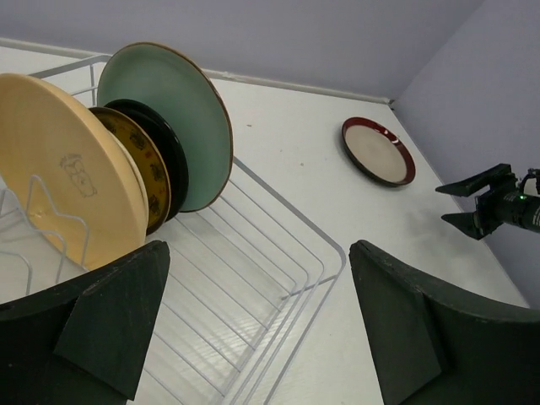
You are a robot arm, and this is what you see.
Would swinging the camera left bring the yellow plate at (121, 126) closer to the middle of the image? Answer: Yes
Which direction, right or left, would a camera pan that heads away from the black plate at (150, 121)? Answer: Right
